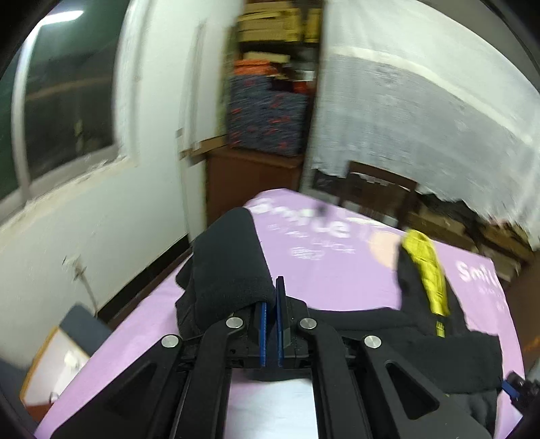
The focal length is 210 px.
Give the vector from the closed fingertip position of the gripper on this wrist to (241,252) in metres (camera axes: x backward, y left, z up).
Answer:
(-0.002, 0.019, 0.020)

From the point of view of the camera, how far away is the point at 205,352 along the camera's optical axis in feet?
0.197

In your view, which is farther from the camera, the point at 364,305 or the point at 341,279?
the point at 341,279

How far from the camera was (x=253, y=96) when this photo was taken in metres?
1.126

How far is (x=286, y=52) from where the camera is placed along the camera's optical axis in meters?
1.009

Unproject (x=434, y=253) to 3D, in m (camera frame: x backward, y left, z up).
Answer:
(-0.395, -0.403, -0.059)

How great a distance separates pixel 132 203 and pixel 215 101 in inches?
31.32

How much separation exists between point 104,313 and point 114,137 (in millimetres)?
974

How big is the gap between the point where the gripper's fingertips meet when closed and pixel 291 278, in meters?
0.234

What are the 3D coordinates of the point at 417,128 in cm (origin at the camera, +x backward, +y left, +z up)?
(-73.7, -71.4, 49.0)

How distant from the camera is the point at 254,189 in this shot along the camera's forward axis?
1.280 meters

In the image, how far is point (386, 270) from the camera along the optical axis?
396 millimetres

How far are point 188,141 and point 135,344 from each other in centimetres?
114.4

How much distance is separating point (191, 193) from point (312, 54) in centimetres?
129.9

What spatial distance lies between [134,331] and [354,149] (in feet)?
3.504

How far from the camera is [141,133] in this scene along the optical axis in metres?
0.801

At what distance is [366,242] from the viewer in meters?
0.468

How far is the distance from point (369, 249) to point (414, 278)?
0.134 m

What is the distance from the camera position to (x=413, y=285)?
0.334 m

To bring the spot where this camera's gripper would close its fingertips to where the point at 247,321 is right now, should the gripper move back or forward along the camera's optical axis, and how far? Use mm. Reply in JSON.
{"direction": "back", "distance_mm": 48}

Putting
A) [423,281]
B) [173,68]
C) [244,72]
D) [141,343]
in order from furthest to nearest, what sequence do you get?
[244,72] → [173,68] → [423,281] → [141,343]

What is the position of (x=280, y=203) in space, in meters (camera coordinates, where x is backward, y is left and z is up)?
(-0.560, -0.025, 0.071)

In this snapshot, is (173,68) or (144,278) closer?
(173,68)

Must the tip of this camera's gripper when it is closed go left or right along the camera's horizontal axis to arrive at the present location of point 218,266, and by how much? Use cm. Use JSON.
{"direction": "left", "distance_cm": 3.2}

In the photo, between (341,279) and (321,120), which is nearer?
(341,279)

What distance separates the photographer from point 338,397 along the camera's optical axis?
0.138ft

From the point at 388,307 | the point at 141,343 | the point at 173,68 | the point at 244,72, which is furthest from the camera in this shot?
the point at 244,72
